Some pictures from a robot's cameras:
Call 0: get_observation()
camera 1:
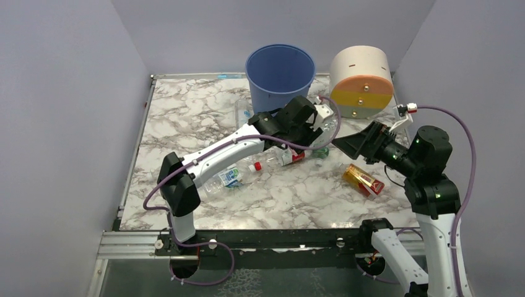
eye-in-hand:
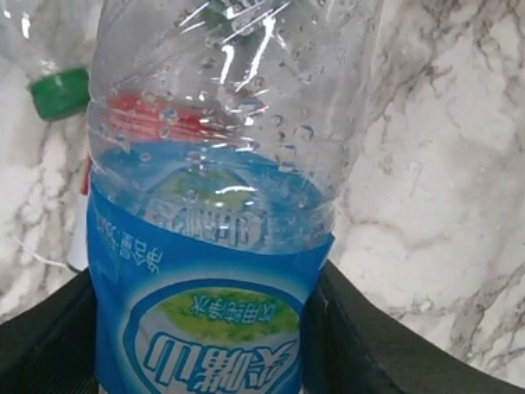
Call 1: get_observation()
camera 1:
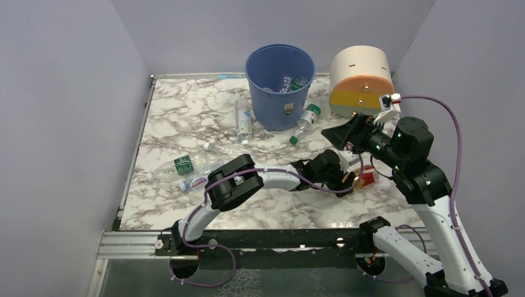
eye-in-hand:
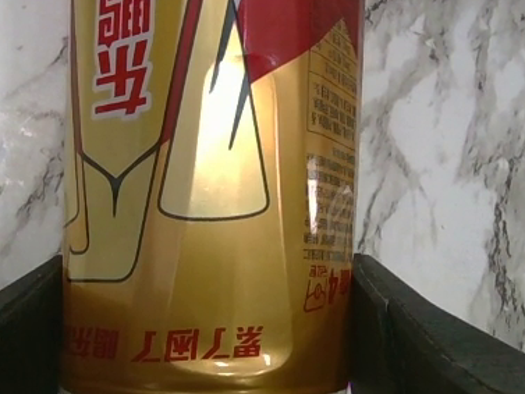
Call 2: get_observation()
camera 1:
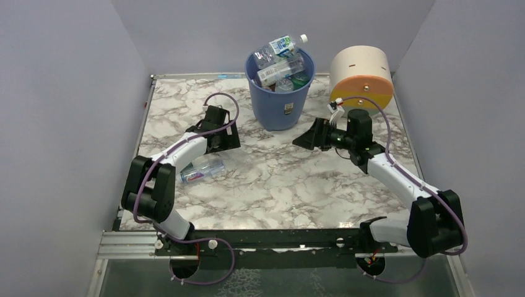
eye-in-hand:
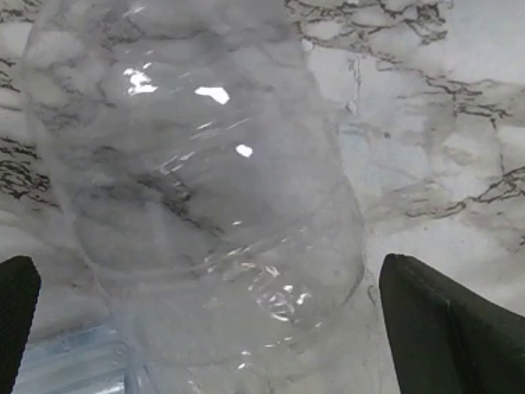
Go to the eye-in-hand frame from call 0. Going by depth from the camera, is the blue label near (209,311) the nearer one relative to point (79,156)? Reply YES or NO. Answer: YES.
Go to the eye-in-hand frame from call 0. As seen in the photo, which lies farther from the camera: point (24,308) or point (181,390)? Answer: Point (24,308) is the farther one.
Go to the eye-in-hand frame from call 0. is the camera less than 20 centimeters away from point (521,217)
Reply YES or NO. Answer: NO.
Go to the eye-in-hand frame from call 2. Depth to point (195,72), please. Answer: I'd say 16.7 centimeters.
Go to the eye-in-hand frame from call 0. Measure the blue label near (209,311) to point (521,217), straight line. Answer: Roughly 28.0 centimeters in a straight line.
